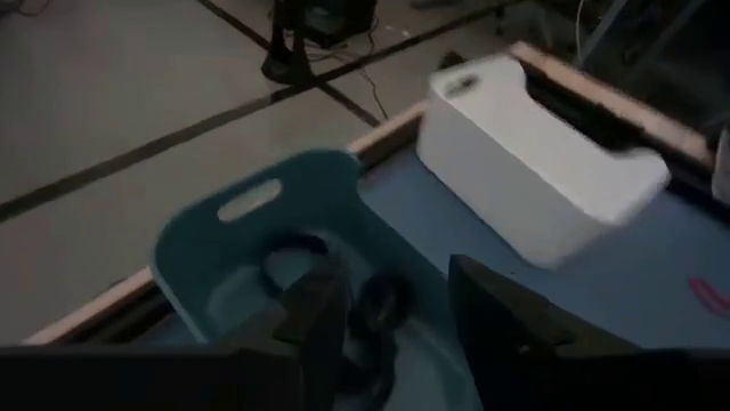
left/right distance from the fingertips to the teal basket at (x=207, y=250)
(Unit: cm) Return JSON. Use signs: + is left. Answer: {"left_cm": 11}
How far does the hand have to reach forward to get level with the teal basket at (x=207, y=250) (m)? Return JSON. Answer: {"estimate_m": 0.11}
